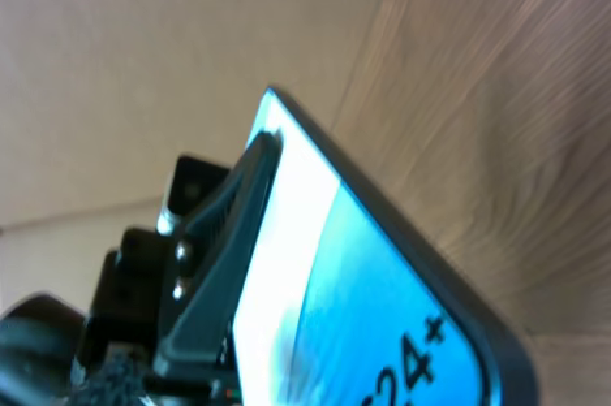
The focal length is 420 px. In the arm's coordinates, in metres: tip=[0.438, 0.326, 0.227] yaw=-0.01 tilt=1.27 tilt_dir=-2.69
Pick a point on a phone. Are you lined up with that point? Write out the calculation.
Phone: at (387, 372)
Where the gripper would land if lowered straight down: (294, 382)
Gap right in the picture ≈ 0.014 m
Gap up in the picture ≈ 0.031 m
Picture right, in the arm's axes = (cos(yaw), sin(yaw)) = (cos(-0.01), sin(-0.01)) = (1.000, -0.010)
Picture up, in the arm's axes = (-sin(yaw), cos(yaw)) = (0.010, 1.000)
Move = gap right × picture right + gap up × picture up = 0.014 × (1.000, -0.010) + 0.031 × (0.010, 1.000) = (0.014, 0.031) m
Target = tip + move = (0.438, 0.326) + (0.014, 0.031) = (0.452, 0.357) m
Length of the move = √(0.014² + 0.031²) = 0.034 m
Lined up (within 0.02 m)? 0.034 ≥ 0.02, so no
